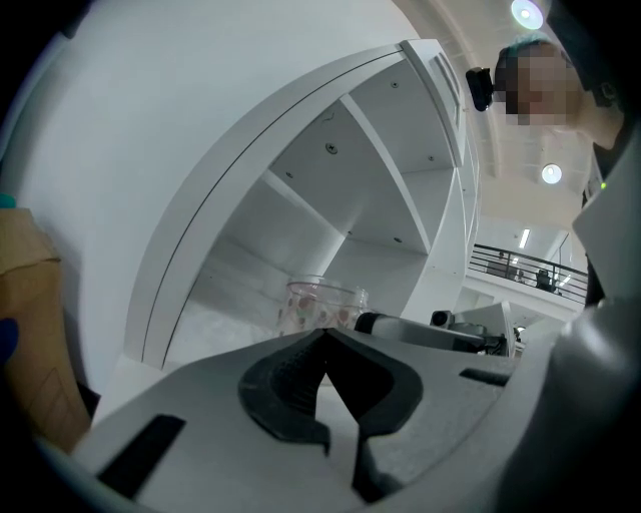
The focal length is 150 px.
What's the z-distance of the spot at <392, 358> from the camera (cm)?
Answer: around 5.7cm
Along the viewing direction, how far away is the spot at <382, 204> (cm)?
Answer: around 19.1cm
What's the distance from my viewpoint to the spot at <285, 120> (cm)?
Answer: around 7.4cm
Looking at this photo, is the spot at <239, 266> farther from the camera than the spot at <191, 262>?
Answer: yes
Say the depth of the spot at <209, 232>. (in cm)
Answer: around 7.0cm
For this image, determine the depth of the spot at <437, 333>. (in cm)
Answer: around 7.8cm
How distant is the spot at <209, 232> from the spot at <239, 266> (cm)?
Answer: around 24.8cm
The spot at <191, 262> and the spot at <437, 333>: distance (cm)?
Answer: around 15.4cm
